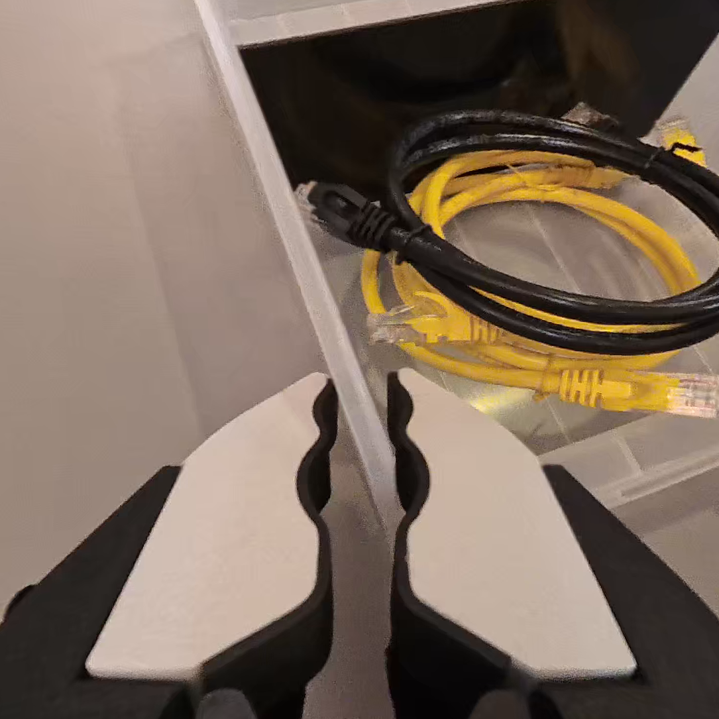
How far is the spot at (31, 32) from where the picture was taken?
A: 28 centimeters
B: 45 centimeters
A
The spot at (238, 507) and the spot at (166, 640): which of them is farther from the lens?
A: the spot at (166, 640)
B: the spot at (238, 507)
B
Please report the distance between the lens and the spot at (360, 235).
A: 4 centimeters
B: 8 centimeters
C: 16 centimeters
C
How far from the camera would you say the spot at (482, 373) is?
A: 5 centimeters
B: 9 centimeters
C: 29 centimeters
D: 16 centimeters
D
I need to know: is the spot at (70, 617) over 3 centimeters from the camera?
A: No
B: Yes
B
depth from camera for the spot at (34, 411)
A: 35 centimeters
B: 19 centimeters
B
